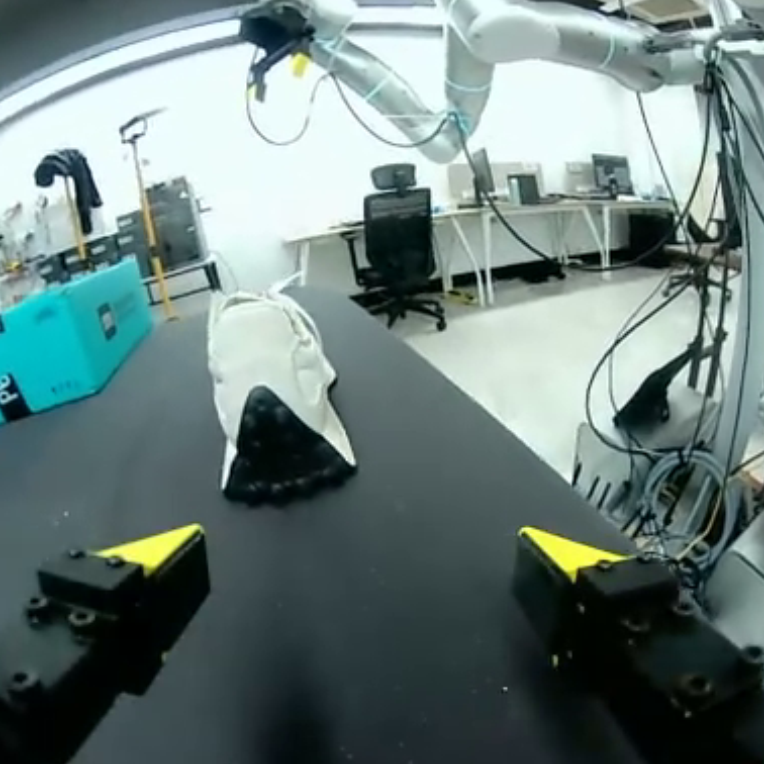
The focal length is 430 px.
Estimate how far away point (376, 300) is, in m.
3.425
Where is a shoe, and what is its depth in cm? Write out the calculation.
Pixel: (290, 447)
Endpoints: (269, 292), (290, 497)
Apparent span = sqrt((290 - 269)**2 + (497 - 292)**2) = 206 px
True span ~ 12.8 cm
Distance from the camera = focal length * true span / apparent span = 430 * 12.8 / 206 = 26.7 cm
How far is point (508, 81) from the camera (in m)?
2.995
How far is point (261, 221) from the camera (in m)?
3.094
